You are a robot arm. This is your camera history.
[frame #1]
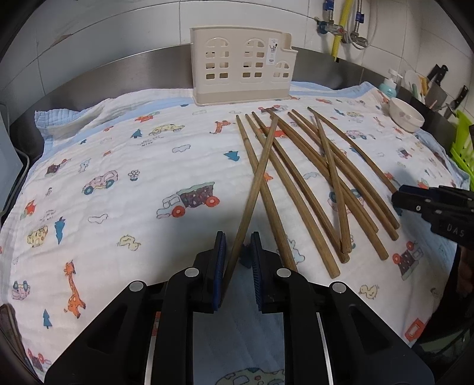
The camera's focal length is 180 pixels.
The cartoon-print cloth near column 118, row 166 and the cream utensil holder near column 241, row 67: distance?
Looks like 9.4 inches.
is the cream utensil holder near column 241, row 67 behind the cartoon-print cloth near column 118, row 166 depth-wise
Yep.
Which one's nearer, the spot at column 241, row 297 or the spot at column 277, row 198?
The spot at column 241, row 297 is the nearer one.
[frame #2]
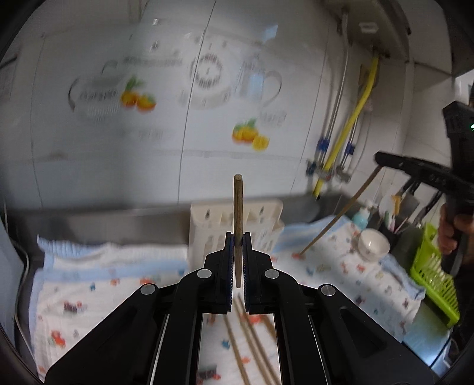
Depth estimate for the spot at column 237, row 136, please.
14.7 inches, roughly.
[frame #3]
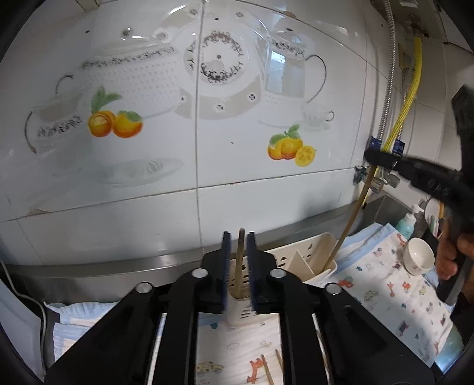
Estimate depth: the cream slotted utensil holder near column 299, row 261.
10.6 inches.
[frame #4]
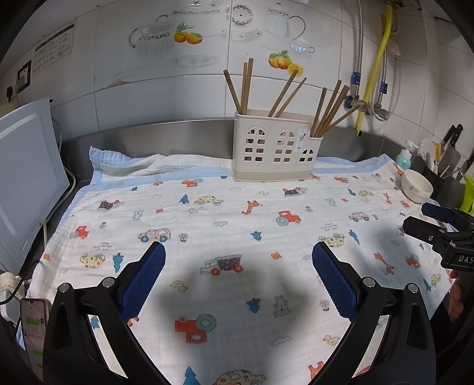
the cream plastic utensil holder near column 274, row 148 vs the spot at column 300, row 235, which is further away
The cream plastic utensil holder near column 274, row 148 is more distant.
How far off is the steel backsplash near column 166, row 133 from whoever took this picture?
Estimated at 15.0 inches.
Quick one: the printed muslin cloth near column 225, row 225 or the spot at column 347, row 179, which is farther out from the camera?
The spot at column 347, row 179.
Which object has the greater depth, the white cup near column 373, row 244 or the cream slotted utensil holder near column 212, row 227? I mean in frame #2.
It would be the white cup.
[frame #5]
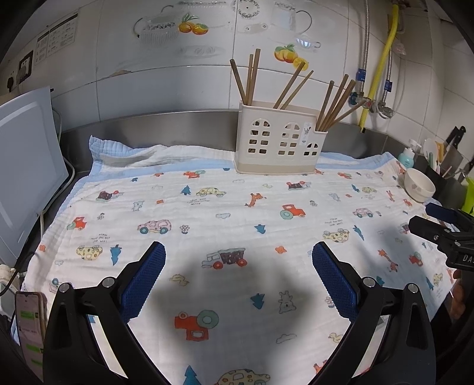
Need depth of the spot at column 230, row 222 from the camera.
Roughly 10.4 inches.
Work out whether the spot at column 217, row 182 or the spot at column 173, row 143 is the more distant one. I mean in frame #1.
The spot at column 173, row 143 is the more distant one.
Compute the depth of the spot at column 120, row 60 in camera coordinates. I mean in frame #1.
That's 8.7 inches.
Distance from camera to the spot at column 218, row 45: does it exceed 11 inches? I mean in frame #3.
Nope.
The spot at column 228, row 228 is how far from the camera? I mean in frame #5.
Roughly 10.0 inches from the viewpoint.
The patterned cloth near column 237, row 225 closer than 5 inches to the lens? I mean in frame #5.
Nope.
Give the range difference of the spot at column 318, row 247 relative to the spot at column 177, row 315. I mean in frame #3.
9.6 inches farther.
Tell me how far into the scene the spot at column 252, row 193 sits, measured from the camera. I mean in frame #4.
It's roughly 13.9 inches from the lens.
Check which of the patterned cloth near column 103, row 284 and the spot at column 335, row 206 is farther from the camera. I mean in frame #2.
Looks like the spot at column 335, row 206.
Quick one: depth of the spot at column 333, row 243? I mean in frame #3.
I'd say 10.8 inches.
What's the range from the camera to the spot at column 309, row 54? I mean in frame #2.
13.6 inches, roughly.
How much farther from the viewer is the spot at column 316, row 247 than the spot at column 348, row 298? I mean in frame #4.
The spot at column 316, row 247 is farther by 1.8 inches.
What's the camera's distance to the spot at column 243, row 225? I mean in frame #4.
Depth: 11.1 inches.
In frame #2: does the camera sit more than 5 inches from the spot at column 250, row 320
Yep.
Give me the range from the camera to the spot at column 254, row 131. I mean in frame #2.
15.2 inches or so.
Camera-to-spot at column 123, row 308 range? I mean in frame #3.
Approximately 1.9 inches.
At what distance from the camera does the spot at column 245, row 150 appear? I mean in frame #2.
Approximately 15.7 inches.
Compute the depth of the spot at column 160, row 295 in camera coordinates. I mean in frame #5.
6.4 inches from the camera.
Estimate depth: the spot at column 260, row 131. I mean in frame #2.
15.5 inches, roughly.
